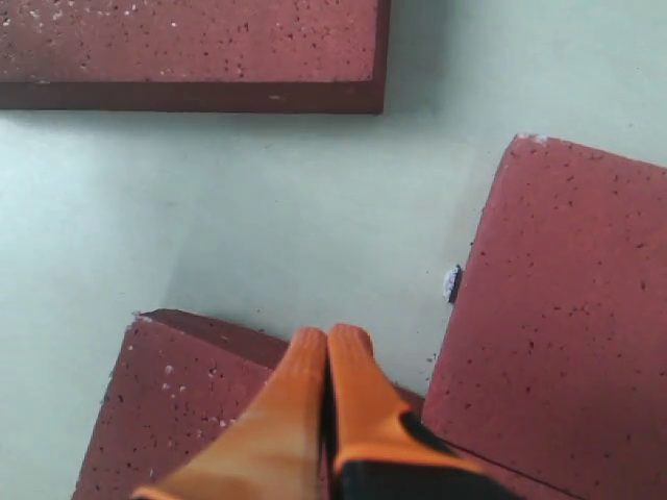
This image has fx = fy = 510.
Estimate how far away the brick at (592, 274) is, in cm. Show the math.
Physical size ~ 11.8 cm
Endpoints: (537, 479), (624, 158)
Size in the image = sqrt((624 - 537)**2 + (479 - 158)**2) = 333 px
Distance = focal length * physical size / size in the image = 510 * 11.8 / 333 = 18.1 cm
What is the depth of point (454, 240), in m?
0.242
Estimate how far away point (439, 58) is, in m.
0.248
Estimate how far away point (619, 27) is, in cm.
23.2
